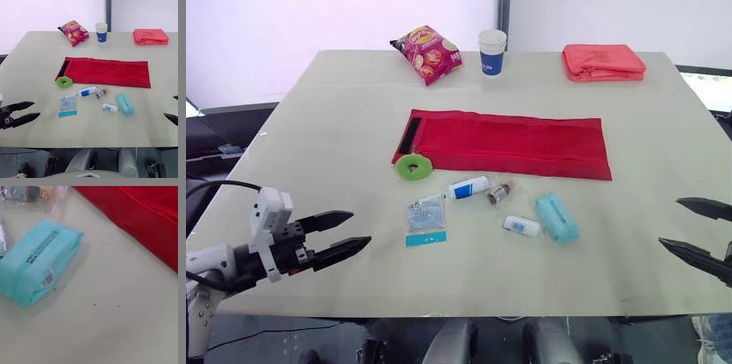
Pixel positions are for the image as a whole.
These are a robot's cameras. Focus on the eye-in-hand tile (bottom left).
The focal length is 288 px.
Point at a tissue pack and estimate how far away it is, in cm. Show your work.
Location: (38, 260)
Edges: (17, 243), (60, 278)
Size in the image = √((60 − 17)² + (278 − 243)²) = 55 px
Physical size ≈ 5.0 cm
Distance = focal length × physical size / size in the image = 288 × 5.0 / 55 = 26.2 cm
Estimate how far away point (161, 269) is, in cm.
28.3
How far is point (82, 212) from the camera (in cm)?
34.3
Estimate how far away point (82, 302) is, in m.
0.255
